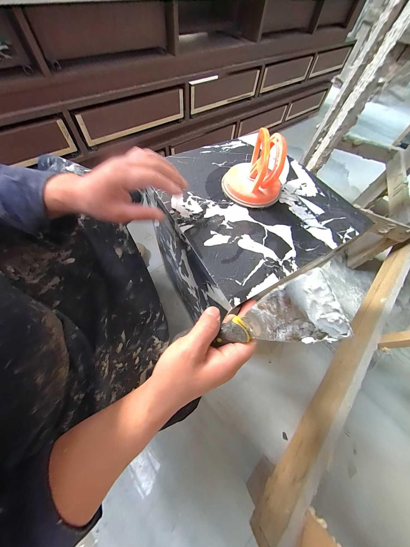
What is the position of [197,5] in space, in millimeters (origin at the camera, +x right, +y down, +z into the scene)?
(-29, -959, 641)

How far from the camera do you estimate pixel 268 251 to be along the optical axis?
301mm

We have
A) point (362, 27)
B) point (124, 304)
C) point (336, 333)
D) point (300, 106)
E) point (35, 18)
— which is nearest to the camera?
point (336, 333)

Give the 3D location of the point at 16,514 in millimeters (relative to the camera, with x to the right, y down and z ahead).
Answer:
(-176, 223, 178)

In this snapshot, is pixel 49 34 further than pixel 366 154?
No

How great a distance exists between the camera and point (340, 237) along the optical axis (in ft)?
1.066

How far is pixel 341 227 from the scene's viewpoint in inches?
13.18

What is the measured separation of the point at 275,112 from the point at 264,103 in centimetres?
15.3

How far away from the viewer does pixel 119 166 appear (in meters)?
0.235

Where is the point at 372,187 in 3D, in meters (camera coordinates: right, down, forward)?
(0.868, -0.450, 0.963)

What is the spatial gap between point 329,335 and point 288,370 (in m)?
0.593

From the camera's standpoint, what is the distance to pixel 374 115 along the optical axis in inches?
56.53

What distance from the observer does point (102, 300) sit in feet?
1.402

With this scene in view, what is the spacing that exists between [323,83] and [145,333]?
189.5 centimetres

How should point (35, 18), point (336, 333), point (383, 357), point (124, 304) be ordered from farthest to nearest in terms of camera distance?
point (383, 357)
point (35, 18)
point (124, 304)
point (336, 333)

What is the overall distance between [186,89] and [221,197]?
80.6 centimetres

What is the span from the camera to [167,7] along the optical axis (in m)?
0.648

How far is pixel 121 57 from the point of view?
60.6 cm

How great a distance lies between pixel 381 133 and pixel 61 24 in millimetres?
2038

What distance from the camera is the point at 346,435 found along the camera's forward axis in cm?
62.1

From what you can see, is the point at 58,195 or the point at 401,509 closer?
the point at 58,195

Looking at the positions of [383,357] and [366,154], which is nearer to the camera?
[383,357]

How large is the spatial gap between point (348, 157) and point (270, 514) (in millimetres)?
1652
